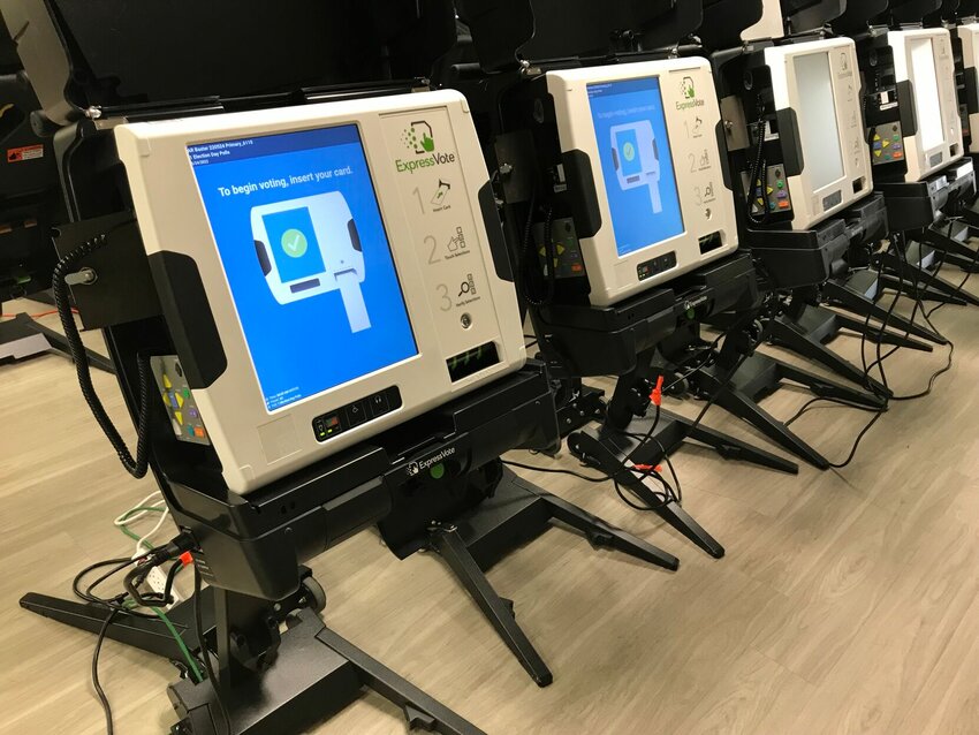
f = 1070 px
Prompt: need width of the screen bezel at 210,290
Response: About 36.9 centimetres.

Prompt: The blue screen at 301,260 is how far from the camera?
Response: About 104.3 centimetres.

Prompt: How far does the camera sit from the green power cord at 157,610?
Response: About 131.0 centimetres.

